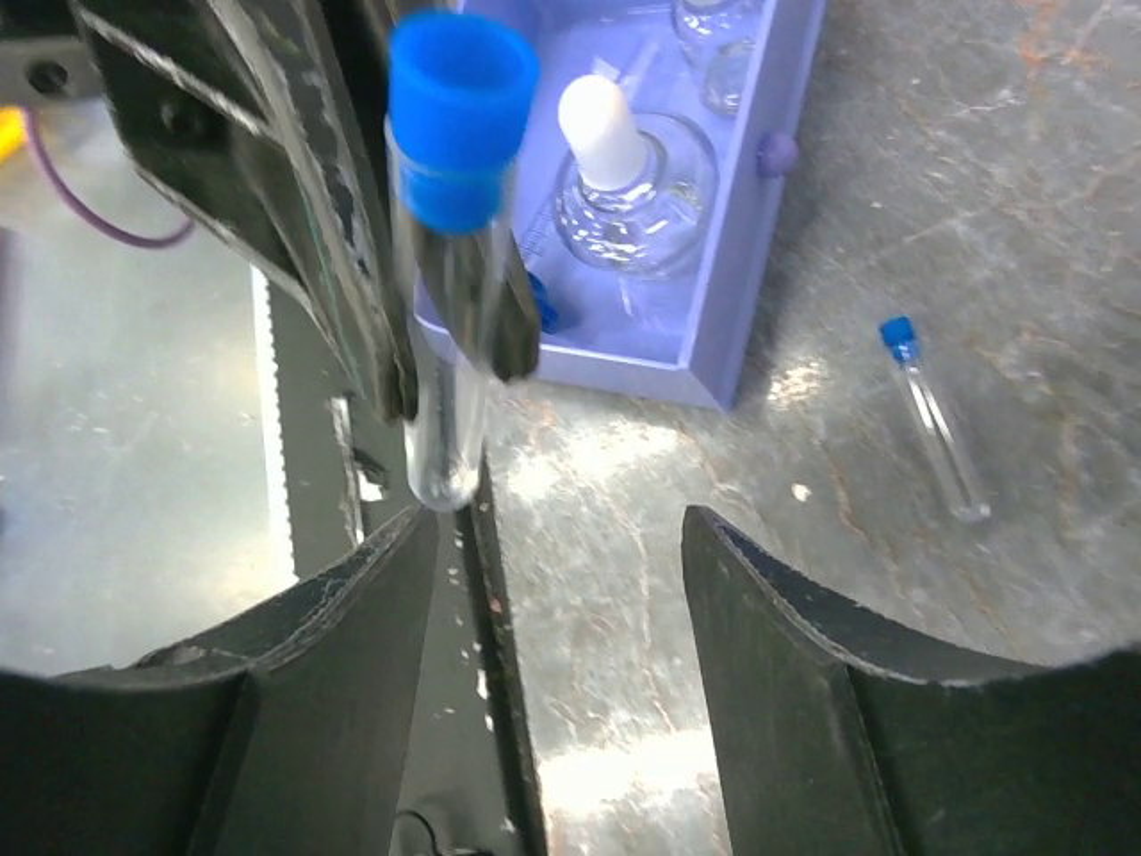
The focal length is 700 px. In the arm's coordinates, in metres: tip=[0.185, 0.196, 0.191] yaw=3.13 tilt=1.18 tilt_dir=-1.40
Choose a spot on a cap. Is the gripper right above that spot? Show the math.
Cap: pixel (460, 70)
Spot straight below the gripper: (558, 527)
Gap right in the picture ≈ 0.033 m (measured parallel to the ground, though from here the point appears left of the landing spot)
Gap up in the picture ≈ 0.025 m
Picture right, in the arm's axes = (cos(yaw), sin(yaw)) = (cos(3.13), sin(3.13)) = (-1.000, 0.012)
Picture up, in the arm's axes = (-sin(yaw), cos(yaw)) = (-0.012, -1.000)
Move = gap right × picture right + gap up × picture up = 0.033 × (-1.000, 0.012) + 0.025 × (-0.012, -1.000) = (-0.033, -0.025) m
Target = tip + move = (0.185, 0.196) + (-0.033, -0.025) = (0.152, 0.171) m
Length of the move = √((-0.033)² + (-0.025)²) = 0.041 m
Lined up (within 0.02 m)? 0.041 ≥ 0.02, so no
